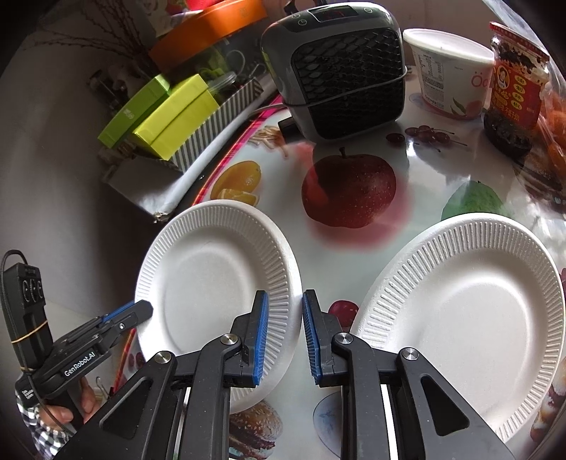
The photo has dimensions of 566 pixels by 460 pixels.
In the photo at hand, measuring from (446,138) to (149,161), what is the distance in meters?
0.554

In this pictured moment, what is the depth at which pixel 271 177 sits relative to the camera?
0.699ft

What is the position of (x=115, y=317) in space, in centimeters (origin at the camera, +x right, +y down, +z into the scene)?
(-14.8, 6.8, 14.2)

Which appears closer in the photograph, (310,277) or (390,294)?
(390,294)

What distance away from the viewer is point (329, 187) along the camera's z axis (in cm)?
18.1

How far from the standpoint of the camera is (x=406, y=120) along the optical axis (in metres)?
0.181

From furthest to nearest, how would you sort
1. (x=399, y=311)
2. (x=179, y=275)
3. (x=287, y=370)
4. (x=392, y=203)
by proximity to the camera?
(x=179, y=275)
(x=392, y=203)
(x=287, y=370)
(x=399, y=311)

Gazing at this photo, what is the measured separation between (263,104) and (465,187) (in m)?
0.380

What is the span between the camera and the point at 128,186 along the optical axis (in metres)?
0.442

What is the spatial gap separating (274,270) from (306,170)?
10.8 cm

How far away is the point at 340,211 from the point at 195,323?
0.500ft

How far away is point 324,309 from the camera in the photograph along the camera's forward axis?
14.0 cm

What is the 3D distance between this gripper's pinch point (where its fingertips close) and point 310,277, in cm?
3.3

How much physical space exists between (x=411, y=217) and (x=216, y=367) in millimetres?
154

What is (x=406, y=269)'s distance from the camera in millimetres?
110

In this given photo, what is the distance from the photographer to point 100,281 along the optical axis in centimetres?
70.5

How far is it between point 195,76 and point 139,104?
106 mm

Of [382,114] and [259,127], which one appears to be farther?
[259,127]

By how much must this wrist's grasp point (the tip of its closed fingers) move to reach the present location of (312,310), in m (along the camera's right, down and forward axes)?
(0.014, -0.003, -0.027)

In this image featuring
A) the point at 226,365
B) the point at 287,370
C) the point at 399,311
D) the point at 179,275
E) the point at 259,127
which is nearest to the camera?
the point at 226,365

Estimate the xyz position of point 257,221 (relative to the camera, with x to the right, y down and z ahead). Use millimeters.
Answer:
(-18, -14, 157)

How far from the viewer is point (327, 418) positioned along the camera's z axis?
0.105 m

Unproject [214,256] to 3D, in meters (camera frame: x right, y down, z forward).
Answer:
(-0.058, 0.013, 0.180)

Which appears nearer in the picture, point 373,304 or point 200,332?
point 373,304

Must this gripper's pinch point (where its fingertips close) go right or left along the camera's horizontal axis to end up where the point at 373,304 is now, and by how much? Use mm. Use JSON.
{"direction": "right", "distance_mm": 50}

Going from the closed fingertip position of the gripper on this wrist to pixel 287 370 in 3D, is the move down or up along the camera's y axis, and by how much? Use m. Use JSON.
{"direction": "down", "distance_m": 0.052}

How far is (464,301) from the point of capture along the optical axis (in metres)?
0.095
